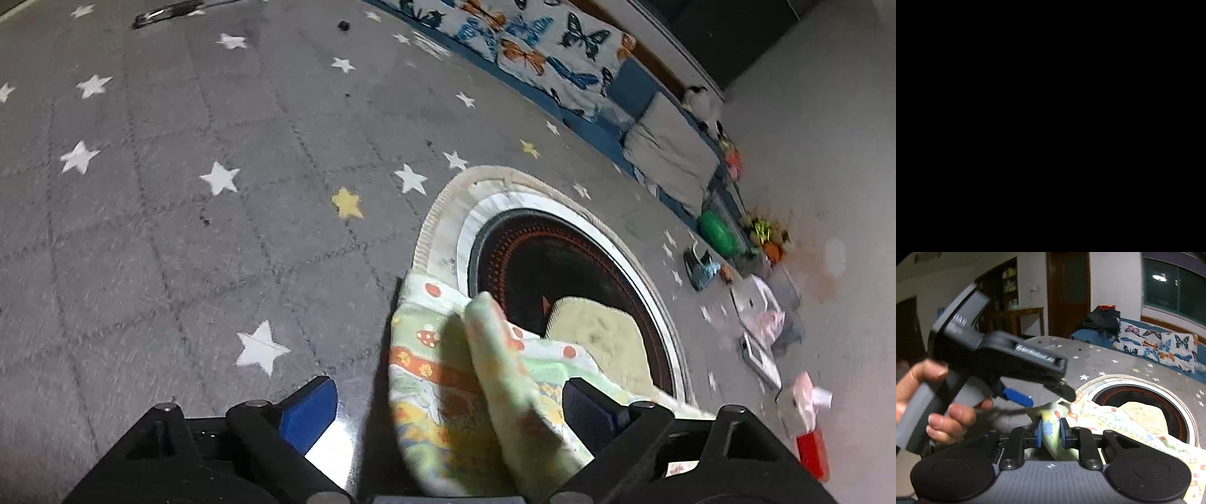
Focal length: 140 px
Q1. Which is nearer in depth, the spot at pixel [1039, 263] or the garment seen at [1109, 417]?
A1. the garment seen at [1109, 417]

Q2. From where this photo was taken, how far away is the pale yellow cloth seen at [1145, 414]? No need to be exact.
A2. 24 cm

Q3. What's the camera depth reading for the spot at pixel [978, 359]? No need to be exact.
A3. 12 cm

